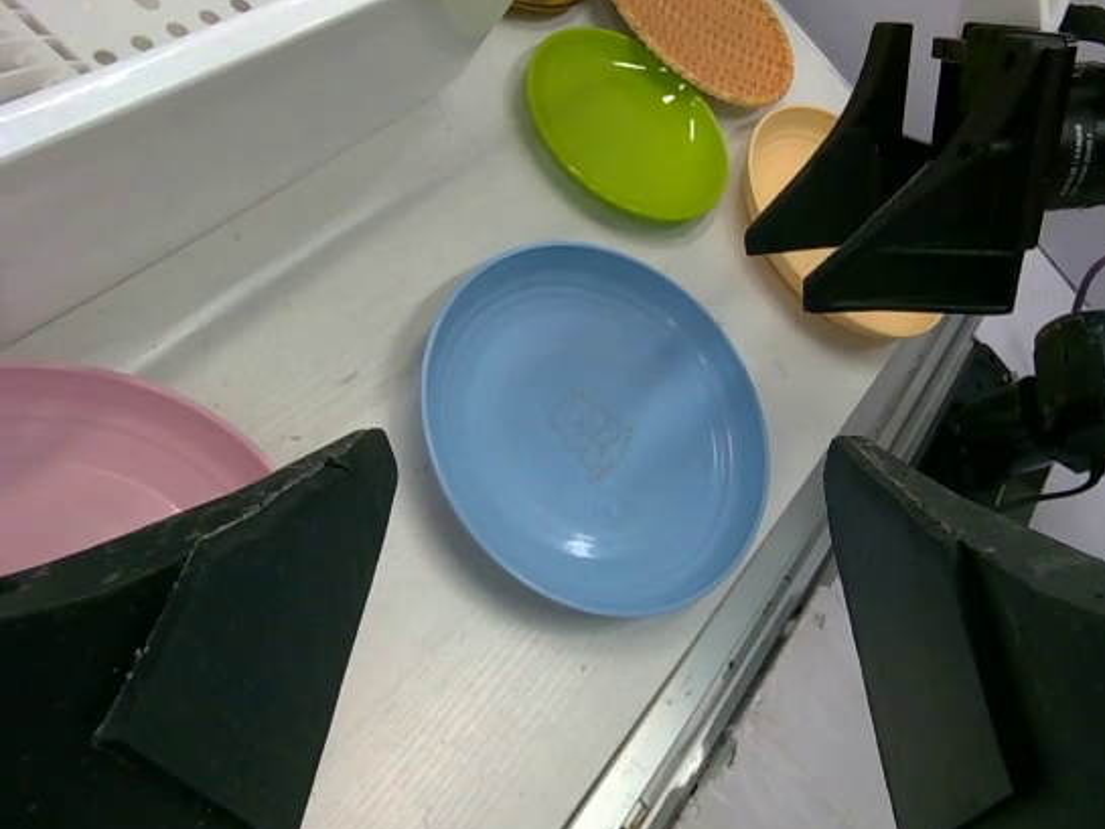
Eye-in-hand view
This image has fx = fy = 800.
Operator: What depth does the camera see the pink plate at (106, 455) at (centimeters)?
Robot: 30.5 cm, roughly.
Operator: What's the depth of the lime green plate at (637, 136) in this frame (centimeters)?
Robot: Maybe 53.4 cm.
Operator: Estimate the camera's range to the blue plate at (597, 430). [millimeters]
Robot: It's about 428 mm away.
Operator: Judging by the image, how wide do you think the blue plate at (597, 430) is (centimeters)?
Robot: 19.9 cm
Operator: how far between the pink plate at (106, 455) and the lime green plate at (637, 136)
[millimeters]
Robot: approx 361 mm
